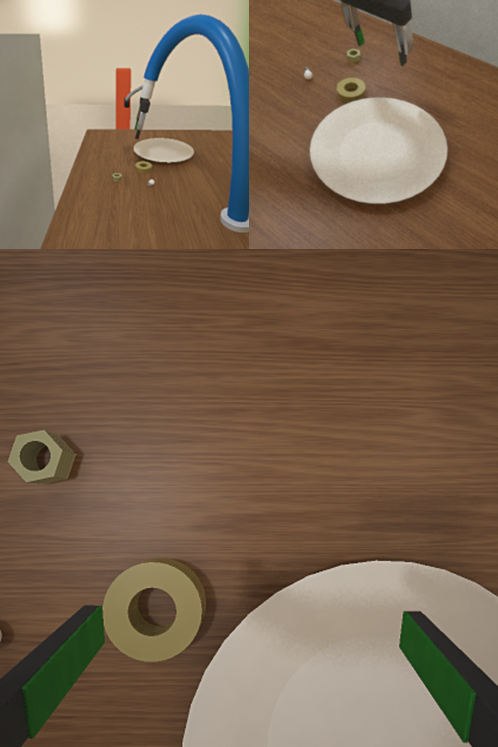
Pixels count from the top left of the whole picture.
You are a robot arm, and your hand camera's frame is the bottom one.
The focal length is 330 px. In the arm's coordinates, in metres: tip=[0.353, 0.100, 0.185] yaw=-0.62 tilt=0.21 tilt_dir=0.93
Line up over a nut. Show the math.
Nut: pixel (29, 454)
Going straight down, the gripper lands at: (254, 564)
Offset right in the image: about -0.159 m
Offset up in the image: about 0.075 m
Image right, in the arm's axes = (cos(yaw), sin(yaw)) = (cos(-0.62), sin(-0.62)) = (0.814, -0.581)
Image up, in the arm's axes = (-sin(yaw), cos(yaw)) = (0.581, 0.814)
Move = offset right * image right + offset up * image up = -0.159 * (0.814, -0.581) + 0.075 * (0.581, 0.814) = (-0.086, 0.153) m
Target = tip + move = (0.353, 0.100) + (-0.086, 0.153) = (0.267, 0.253) m
Length of the move = sqrt((-0.086)^2 + 0.153^2) = 0.176 m
Lined up before the move (within 0.02 m)? 0.176 >= 0.02, so no
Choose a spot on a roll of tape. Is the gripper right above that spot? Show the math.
Roll of tape: pixel (131, 620)
Going straight down, the gripper lands at: (254, 564)
Offset right in the image: about -0.082 m
Offset up in the image: about -0.036 m
Image right, in the arm's axes = (cos(yaw), sin(yaw)) = (cos(-0.62), sin(-0.62)) = (0.814, -0.581)
Image up, in the arm's axes = (-sin(yaw), cos(yaw)) = (0.581, 0.814)
Move = offset right * image right + offset up * image up = -0.082 * (0.814, -0.581) + (-0.036) * (0.581, 0.814) = (-0.088, 0.018) m
Target = tip + move = (0.353, 0.100) + (-0.088, 0.018) = (0.265, 0.118) m
Length of the move = sqrt((-0.088)^2 + 0.018^2) = 0.090 m
Lined up (within 0.02 m)? 0.090 >= 0.02, so no
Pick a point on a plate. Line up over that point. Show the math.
Plate: pixel (355, 684)
Going straight down, the gripper lands at: (254, 564)
Offset right in the image: about 0.074 m
Offset up in the image: about -0.083 m
Image right, in the arm's axes = (cos(yaw), sin(yaw)) = (cos(-0.62), sin(-0.62)) = (0.814, -0.581)
Image up, in the arm's axes = (-sin(yaw), cos(yaw)) = (0.581, 0.814)
Move = offset right * image right + offset up * image up = 0.074 * (0.814, -0.581) + (-0.083) * (0.581, 0.814) = (0.012, -0.111) m
Target = tip + move = (0.353, 0.100) + (0.012, -0.111) = (0.365, -0.011) m
Length of the move = sqrt(0.012^2 + (-0.111)^2) = 0.112 m
Lined up before the move (within 0.02 m)? 0.112 >= 0.02, so no
